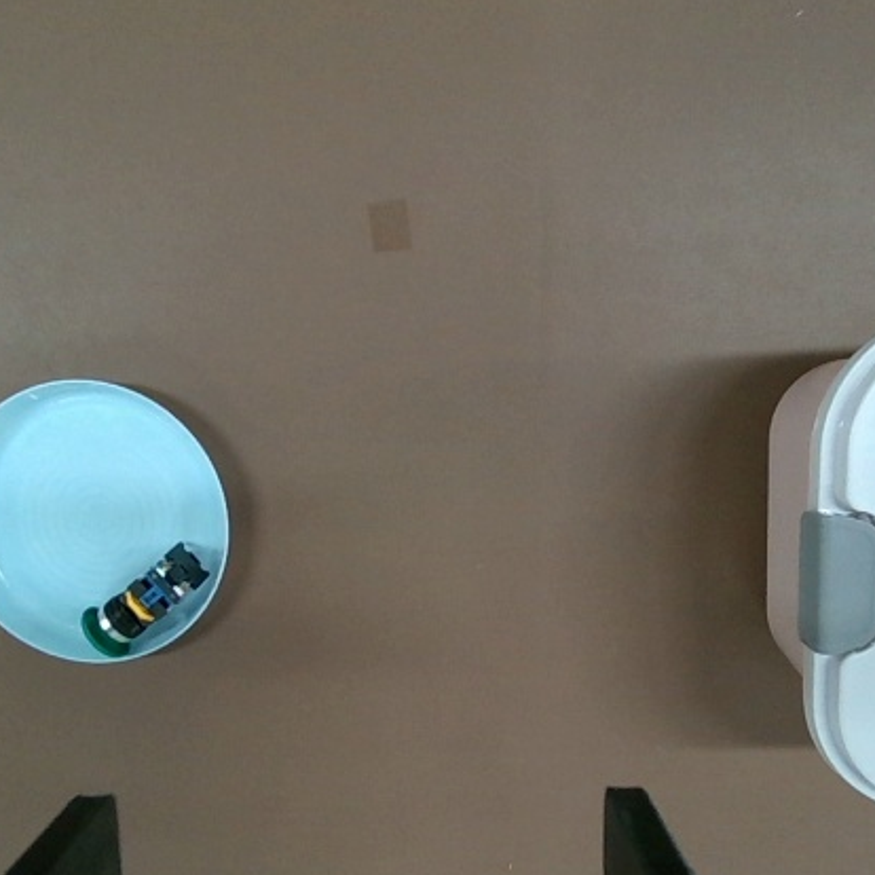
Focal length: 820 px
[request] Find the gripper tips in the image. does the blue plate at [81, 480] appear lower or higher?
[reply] Higher.
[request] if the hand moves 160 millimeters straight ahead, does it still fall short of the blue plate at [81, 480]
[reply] Yes.
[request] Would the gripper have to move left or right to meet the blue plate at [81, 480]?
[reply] left
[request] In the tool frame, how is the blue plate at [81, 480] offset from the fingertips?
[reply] Left by 212 millimeters, up by 39 millimeters, forward by 378 millimeters.
